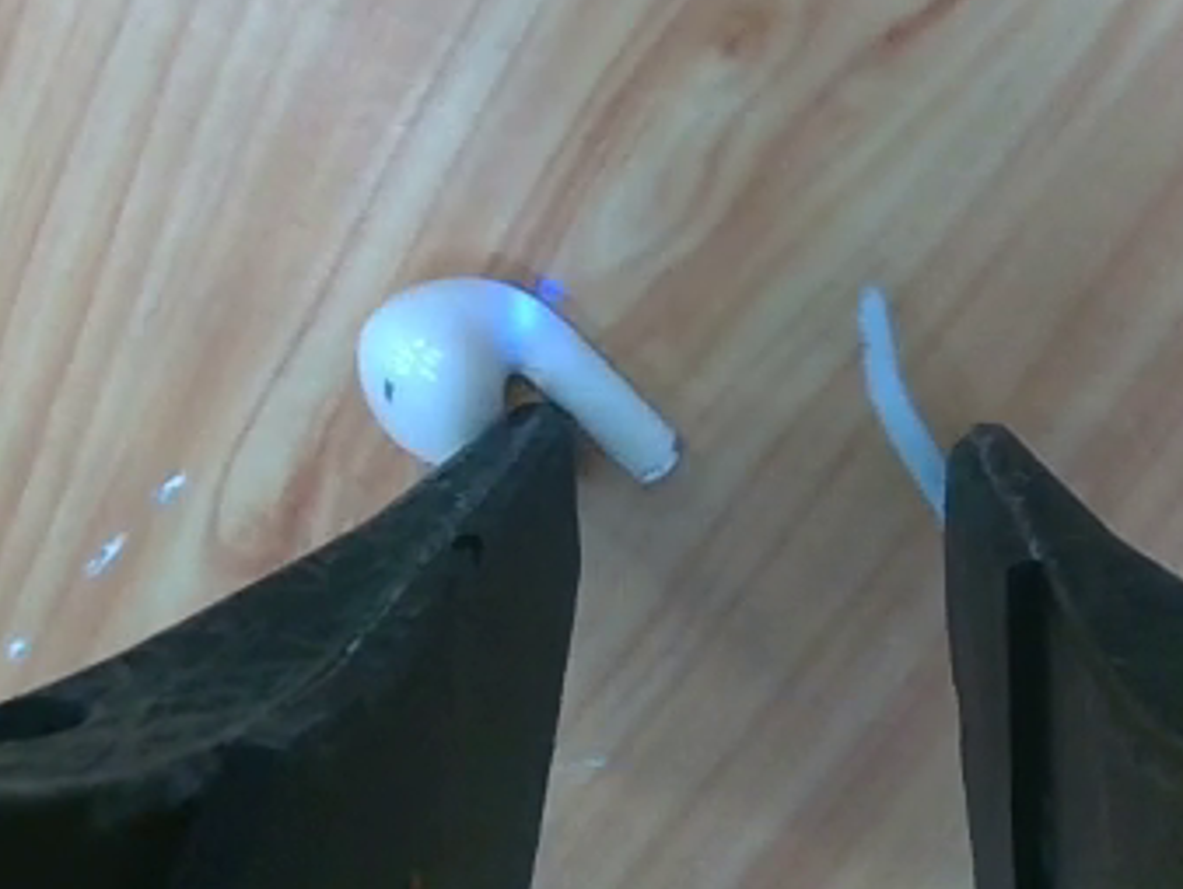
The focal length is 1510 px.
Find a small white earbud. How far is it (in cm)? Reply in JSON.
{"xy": [453, 334], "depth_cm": 14.7}
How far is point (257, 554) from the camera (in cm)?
15.7
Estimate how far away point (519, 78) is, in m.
0.140
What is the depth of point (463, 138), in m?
0.142
